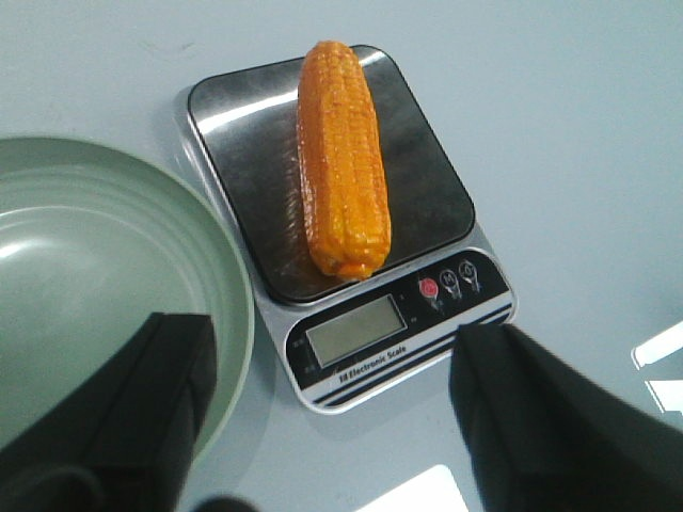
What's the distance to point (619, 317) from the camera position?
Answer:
36.4cm.
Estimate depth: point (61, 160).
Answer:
28.3cm.
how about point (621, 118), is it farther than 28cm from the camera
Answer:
Yes.
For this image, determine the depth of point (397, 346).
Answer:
28.4cm.
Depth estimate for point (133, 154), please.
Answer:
28.0cm.
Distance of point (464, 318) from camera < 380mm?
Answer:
Yes.
